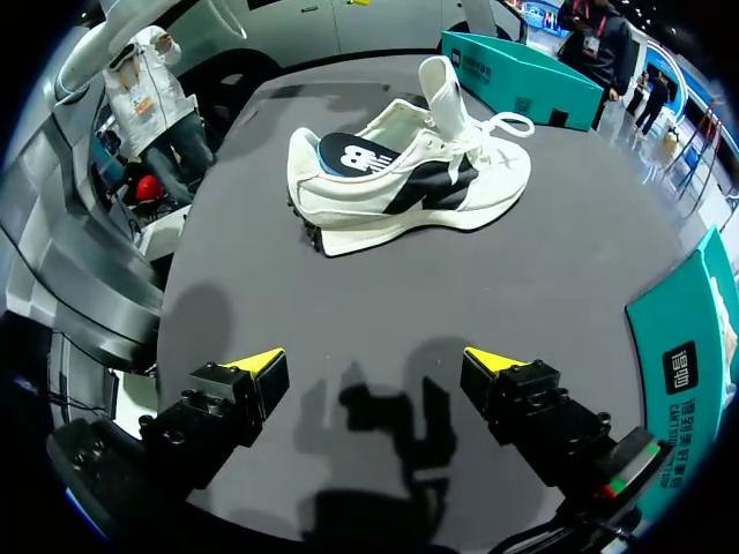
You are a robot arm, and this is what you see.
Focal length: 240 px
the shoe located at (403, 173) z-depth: 18.9cm
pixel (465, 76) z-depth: 43.7cm
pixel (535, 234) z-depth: 24.6cm
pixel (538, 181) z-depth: 28.8cm
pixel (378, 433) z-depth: 17.2cm
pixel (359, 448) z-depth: 16.7cm
